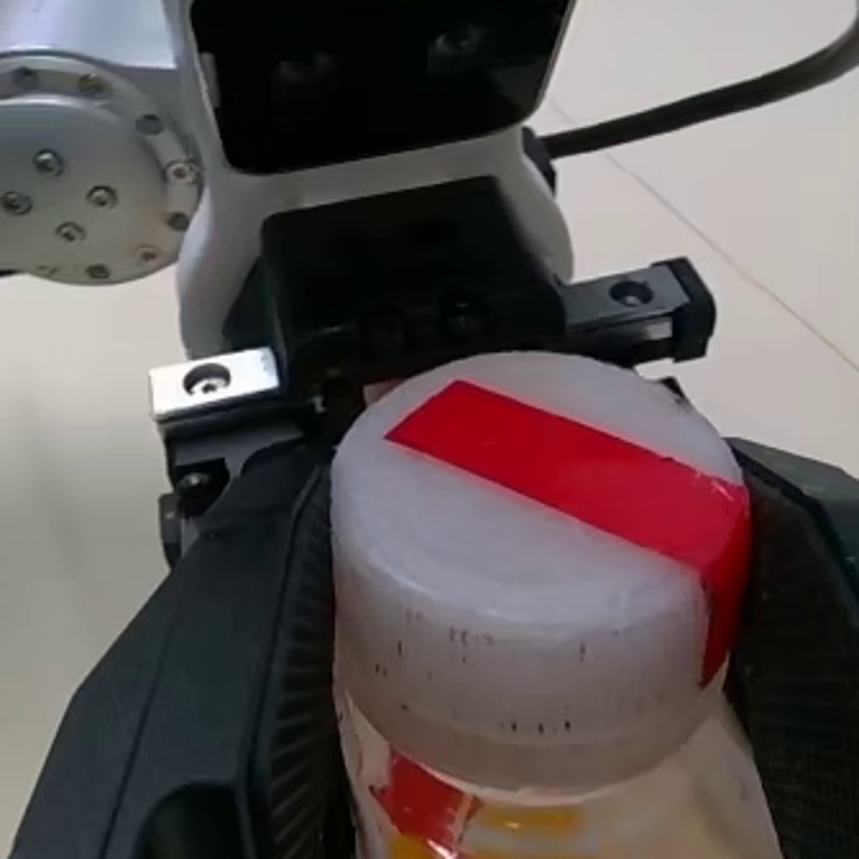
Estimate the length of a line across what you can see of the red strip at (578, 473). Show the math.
Real size ≈ 3.2 cm
Opposite edges: (461, 382), (740, 598)
Apparent size = √((740 − 461)² + (598 − 382)²) = 353 px
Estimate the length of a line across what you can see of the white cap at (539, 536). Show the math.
Real size ≈ 4.1 cm
Opposite edges: (539, 354), (539, 788)
Apparent size = 788 − 354 = 434 px
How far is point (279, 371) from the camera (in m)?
0.133
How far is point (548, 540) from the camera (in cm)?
8.2
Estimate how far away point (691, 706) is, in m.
0.082
